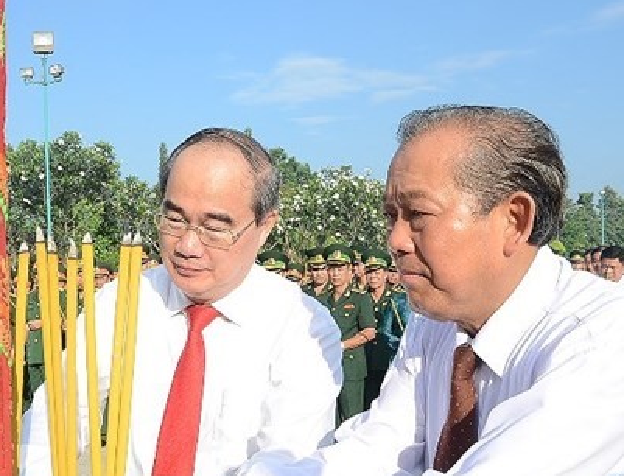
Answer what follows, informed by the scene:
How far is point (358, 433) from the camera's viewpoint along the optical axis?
2005mm

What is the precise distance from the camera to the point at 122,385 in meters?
1.49

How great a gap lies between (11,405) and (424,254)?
0.76 metres

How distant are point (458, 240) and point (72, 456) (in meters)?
0.79

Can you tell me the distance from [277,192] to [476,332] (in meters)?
0.78

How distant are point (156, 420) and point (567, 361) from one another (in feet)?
4.14

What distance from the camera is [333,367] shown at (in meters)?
2.42

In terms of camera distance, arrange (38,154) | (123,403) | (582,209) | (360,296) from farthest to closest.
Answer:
(582,209), (38,154), (360,296), (123,403)

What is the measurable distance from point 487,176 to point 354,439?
0.74m

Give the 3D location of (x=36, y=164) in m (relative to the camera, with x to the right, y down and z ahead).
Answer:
(-6.77, -1.82, 21.69)

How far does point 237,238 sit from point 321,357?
1.44 ft

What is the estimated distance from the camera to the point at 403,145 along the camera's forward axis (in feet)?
5.41

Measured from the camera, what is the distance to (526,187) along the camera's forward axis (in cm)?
161

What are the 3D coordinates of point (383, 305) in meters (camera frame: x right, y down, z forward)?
(0.80, 0.76, 9.89)

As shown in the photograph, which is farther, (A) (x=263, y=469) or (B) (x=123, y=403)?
(A) (x=263, y=469)

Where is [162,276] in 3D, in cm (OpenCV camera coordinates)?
(-43, 11, 255)

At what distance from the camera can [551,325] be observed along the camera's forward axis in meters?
1.60

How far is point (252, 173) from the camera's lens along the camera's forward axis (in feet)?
7.09

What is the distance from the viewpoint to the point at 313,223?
36.9 m

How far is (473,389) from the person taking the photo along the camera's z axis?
5.63 ft

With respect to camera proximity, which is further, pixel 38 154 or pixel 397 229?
pixel 38 154

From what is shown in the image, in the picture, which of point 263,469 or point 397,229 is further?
point 263,469

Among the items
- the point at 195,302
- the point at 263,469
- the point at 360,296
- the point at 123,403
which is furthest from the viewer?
the point at 360,296
